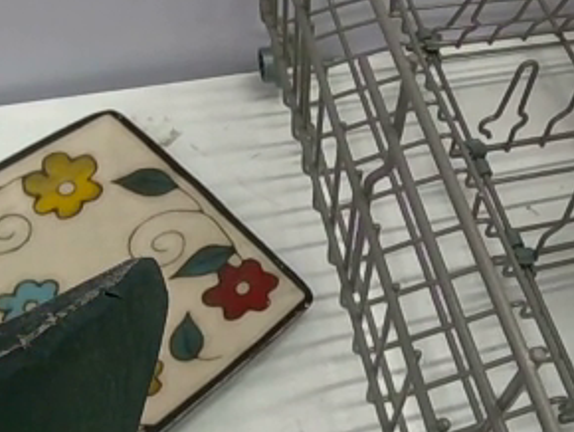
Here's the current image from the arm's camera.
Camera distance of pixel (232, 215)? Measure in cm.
52.6 centimeters
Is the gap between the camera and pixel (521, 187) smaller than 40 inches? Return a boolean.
true
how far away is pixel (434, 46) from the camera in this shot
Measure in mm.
571 millimeters
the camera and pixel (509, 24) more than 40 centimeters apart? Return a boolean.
true
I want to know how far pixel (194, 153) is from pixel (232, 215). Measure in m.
0.060 meters
